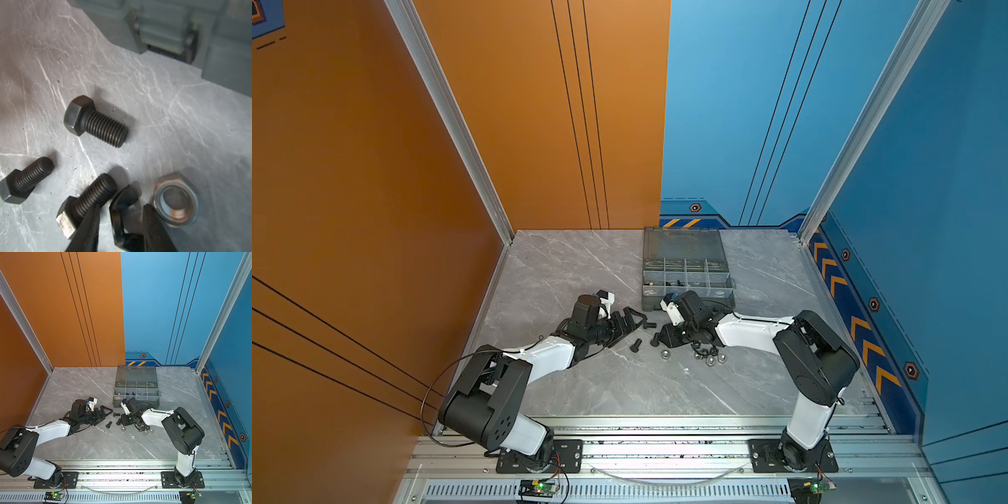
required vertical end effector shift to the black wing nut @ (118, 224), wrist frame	down 0.4 centimetres
